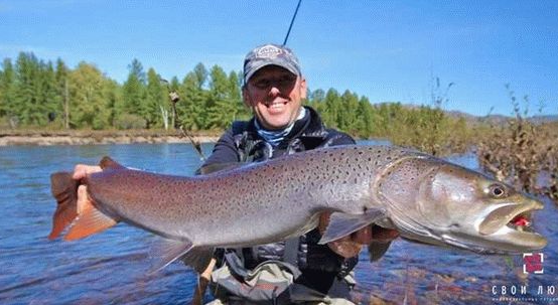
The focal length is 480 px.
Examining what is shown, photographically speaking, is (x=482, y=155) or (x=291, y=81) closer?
(x=291, y=81)

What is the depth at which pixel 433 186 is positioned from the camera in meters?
2.43

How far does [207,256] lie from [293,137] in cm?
108

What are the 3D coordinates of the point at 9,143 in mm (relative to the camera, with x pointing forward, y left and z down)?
(48657, 27265, -920)

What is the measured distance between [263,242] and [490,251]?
1215mm

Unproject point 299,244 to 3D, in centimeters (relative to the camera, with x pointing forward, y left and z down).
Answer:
(321, -14, 62)

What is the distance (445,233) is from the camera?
2.37 m

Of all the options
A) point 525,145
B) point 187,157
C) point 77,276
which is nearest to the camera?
point 77,276

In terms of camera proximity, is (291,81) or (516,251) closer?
(516,251)

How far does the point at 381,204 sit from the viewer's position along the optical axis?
247cm

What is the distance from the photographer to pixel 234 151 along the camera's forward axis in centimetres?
378

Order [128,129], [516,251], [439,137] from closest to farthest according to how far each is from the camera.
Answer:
[516,251] < [439,137] < [128,129]

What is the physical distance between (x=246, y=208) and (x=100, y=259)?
5.70m

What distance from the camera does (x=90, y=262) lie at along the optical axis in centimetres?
748

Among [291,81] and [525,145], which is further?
[525,145]

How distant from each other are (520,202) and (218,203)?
165cm

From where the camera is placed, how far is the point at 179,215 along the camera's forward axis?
302 cm

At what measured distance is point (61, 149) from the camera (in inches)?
1588

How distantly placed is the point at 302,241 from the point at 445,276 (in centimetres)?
368

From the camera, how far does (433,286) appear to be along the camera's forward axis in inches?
228

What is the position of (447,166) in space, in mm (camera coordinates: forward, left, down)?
(2495, -886, 74)

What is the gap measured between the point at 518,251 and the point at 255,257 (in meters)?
1.67

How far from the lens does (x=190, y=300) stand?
5754 mm
